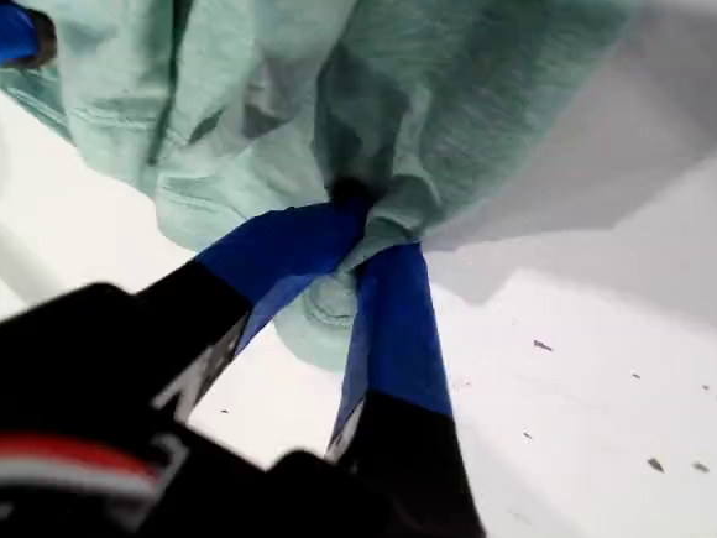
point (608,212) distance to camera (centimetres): 13.5
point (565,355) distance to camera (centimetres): 16.7
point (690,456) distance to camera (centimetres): 16.2
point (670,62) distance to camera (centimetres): 11.1
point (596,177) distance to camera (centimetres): 13.2
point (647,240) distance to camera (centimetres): 13.4
